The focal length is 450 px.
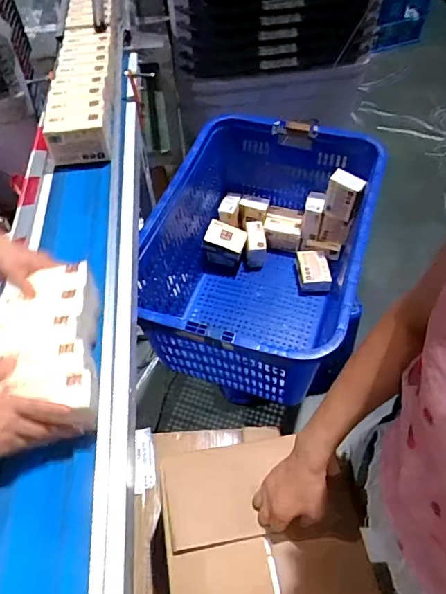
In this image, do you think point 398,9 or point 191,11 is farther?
point 398,9

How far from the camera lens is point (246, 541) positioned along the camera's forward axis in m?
0.593

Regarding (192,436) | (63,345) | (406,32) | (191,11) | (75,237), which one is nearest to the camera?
(63,345)

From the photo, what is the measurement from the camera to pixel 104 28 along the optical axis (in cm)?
113.4

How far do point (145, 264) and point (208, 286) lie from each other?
0.789ft

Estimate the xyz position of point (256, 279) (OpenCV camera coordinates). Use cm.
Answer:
(10.0, -5.2, 132.8)

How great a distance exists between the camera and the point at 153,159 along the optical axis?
5.050ft

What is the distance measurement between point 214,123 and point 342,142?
32.6cm

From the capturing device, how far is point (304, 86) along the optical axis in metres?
1.365

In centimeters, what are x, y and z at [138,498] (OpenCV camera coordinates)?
(-16.1, 38.4, 85.2)

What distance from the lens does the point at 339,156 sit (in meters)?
1.133

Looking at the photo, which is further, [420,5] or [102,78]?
[420,5]

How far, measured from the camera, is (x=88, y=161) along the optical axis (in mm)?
952

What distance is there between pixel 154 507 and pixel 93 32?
1109 millimetres

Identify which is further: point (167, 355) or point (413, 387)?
point (167, 355)

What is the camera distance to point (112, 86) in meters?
1.051

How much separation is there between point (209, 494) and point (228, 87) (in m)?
1.217

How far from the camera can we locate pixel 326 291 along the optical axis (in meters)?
1.252

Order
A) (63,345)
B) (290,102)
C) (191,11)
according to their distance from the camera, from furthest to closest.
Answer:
1. (290,102)
2. (191,11)
3. (63,345)

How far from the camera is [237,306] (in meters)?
1.281

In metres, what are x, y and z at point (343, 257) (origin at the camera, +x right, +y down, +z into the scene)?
(0.339, -0.111, 1.267)

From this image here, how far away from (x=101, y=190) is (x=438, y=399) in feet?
2.838

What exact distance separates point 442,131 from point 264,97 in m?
0.852
